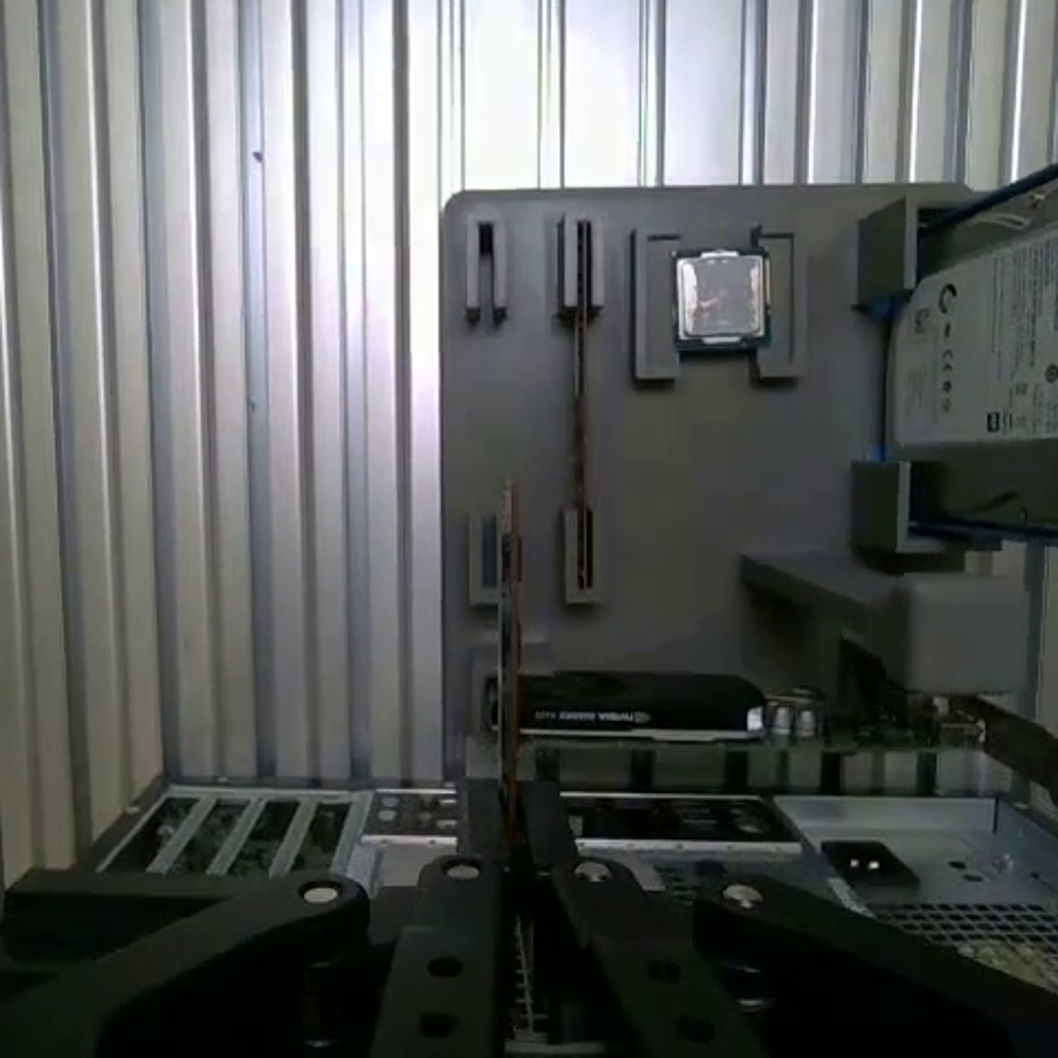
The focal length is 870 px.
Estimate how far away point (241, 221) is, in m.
0.340
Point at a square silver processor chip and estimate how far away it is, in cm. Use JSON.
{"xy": [721, 285], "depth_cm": 32.0}
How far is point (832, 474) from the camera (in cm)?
33.8
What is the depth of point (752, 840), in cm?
30.8
